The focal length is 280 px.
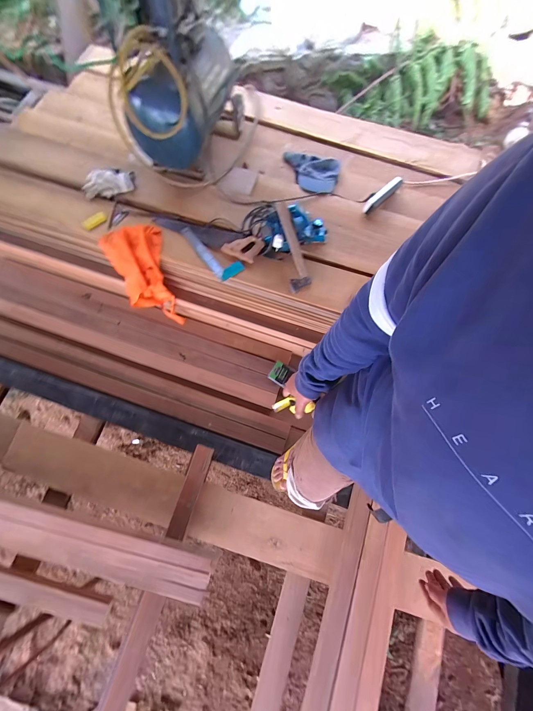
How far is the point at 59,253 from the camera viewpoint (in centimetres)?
137.0

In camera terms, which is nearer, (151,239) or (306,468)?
(306,468)

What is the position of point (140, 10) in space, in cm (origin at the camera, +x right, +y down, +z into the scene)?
(-43.4, -118.3, 94.7)

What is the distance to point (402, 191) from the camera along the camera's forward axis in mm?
1310

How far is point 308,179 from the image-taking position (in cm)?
129.8

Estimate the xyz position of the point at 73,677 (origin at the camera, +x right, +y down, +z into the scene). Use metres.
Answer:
(-1.176, 1.961, 1.680)

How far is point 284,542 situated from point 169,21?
1938 mm

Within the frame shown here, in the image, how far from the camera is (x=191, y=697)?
1643 millimetres

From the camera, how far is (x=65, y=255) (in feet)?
4.51

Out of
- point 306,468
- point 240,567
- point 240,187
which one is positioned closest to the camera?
point 306,468

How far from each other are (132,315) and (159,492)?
33.02 inches

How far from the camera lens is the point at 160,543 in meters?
0.96

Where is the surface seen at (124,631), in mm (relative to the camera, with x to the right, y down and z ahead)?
(-892, 1728, 1729)

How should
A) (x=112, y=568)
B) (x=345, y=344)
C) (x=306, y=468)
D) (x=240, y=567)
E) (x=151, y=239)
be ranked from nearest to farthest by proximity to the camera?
1. (x=345, y=344)
2. (x=306, y=468)
3. (x=112, y=568)
4. (x=151, y=239)
5. (x=240, y=567)

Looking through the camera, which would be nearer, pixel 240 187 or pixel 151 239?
pixel 151 239

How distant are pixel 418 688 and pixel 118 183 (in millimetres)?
2308

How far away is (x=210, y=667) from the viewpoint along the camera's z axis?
66.95 inches

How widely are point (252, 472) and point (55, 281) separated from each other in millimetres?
1388

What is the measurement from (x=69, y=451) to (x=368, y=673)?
1346mm

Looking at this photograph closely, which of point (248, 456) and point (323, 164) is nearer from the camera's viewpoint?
point (248, 456)

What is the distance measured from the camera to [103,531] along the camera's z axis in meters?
0.96

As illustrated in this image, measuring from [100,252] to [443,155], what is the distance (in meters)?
1.73

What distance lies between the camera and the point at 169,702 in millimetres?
1637
